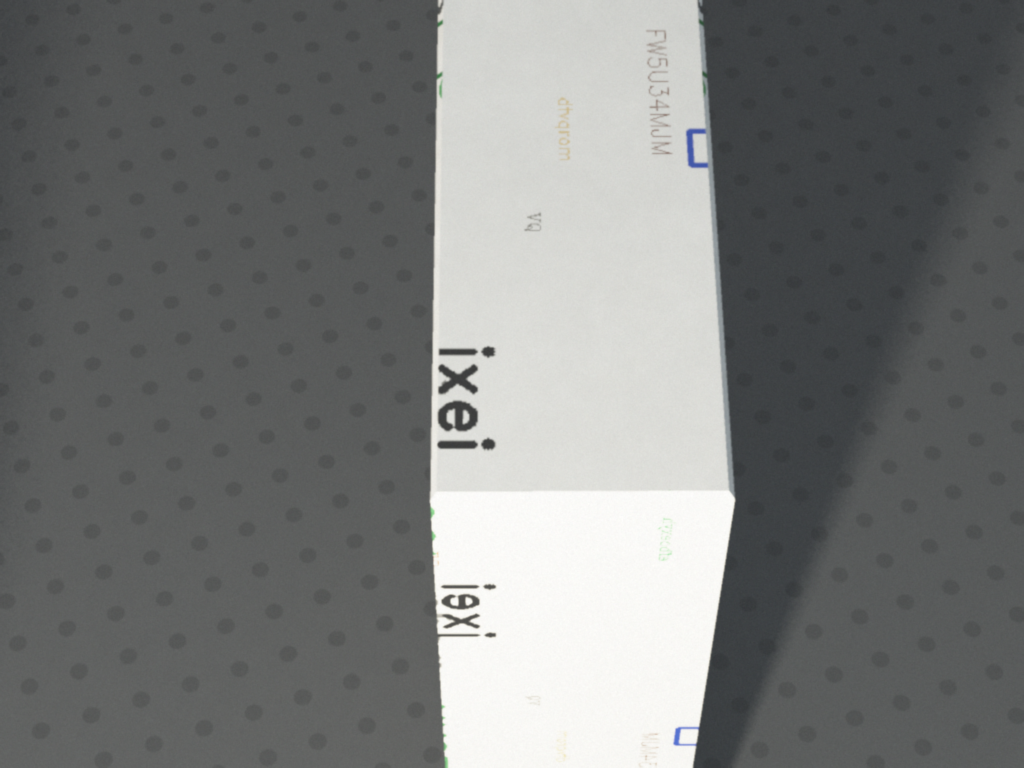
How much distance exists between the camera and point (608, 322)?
33.2cm

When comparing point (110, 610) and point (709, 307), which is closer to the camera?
point (709, 307)

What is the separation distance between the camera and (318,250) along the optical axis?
54.7 cm

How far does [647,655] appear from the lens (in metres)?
0.356

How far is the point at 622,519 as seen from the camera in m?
0.322

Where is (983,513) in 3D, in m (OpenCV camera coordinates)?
(0.102, 0.028, 0.509)

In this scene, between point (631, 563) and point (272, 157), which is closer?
point (631, 563)

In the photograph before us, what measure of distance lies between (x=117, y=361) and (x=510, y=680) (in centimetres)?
19.6

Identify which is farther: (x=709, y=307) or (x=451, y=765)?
(x=451, y=765)

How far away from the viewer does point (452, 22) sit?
362 millimetres

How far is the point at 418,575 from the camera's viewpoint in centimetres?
50.0

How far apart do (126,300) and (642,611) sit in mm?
229

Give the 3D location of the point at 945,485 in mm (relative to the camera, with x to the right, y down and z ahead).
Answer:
(94, 22, 513)

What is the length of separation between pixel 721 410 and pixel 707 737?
0.560 feet

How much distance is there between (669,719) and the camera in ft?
1.231

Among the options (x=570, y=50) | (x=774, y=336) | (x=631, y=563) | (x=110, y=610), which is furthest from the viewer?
(x=774, y=336)

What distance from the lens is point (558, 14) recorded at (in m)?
0.363

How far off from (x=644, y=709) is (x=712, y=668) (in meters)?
0.118

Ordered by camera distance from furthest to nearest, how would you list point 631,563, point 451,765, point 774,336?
point 774,336, point 451,765, point 631,563

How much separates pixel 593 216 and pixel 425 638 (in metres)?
0.172

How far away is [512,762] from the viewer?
0.389 m

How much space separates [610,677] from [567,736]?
0.022 m

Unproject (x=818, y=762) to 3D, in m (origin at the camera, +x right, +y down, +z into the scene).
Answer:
(0.062, 0.077, 0.477)
